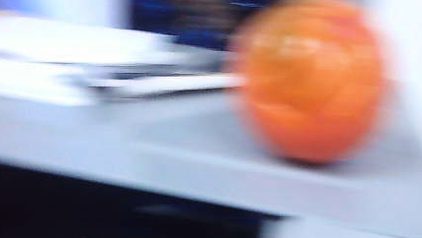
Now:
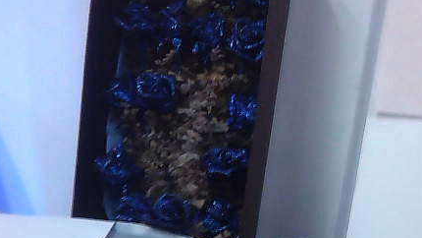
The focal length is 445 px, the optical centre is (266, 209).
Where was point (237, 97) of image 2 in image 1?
out of view
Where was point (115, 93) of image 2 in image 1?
out of view
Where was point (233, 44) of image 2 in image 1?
out of view
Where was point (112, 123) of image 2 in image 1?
out of view
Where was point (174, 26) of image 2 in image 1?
out of view
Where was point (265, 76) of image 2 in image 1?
out of view
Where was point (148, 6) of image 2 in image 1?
out of view
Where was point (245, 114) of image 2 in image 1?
out of view
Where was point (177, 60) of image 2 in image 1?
out of view
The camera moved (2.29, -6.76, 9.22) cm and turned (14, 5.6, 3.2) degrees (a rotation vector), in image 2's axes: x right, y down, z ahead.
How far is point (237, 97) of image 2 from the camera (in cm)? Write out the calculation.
Match in image 1: out of view, so can't triangulate
Estimated depth ≈ 55.0 cm
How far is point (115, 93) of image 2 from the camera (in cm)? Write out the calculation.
Match in image 1: out of view, so can't triangulate
Estimated depth ≈ 55.2 cm
